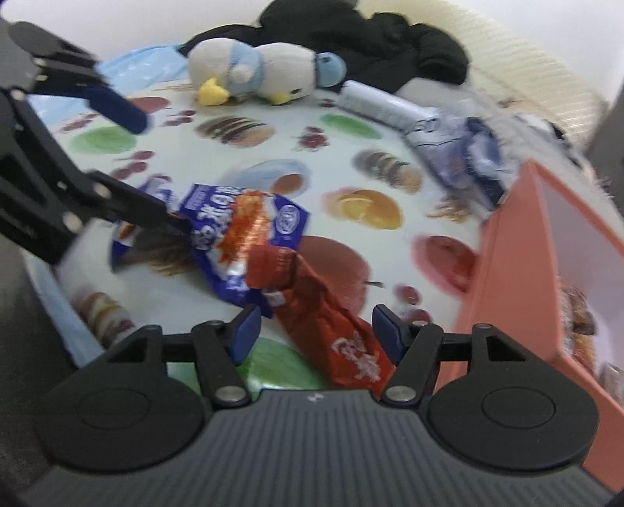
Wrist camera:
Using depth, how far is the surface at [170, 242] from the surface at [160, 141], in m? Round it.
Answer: 0.18 m
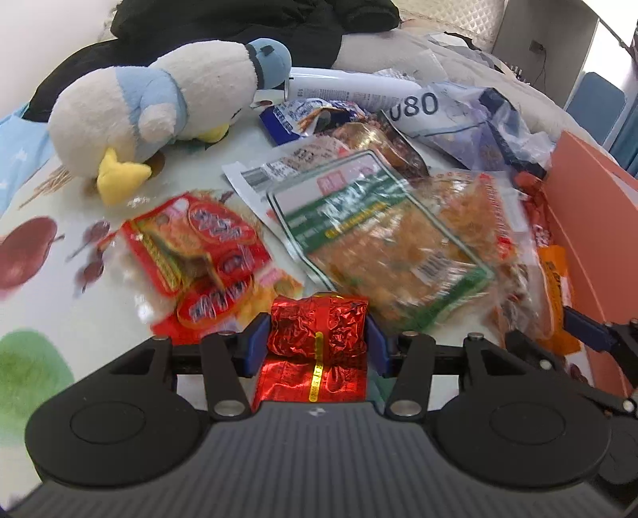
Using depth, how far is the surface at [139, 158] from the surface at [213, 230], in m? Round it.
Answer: 0.10 m
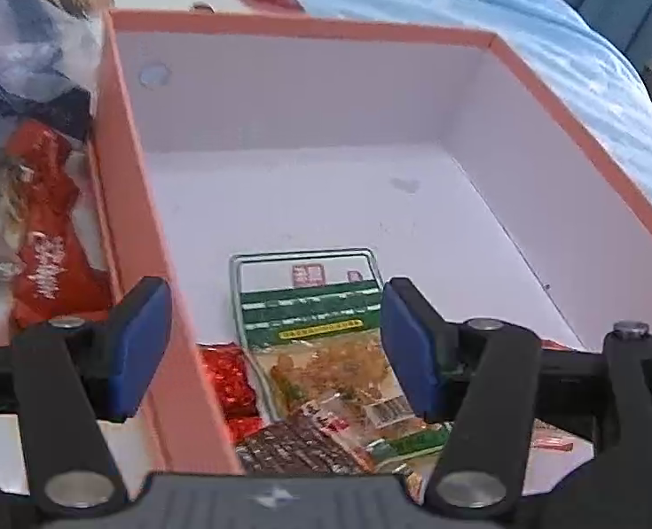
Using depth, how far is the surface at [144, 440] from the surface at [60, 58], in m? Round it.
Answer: 0.24 m
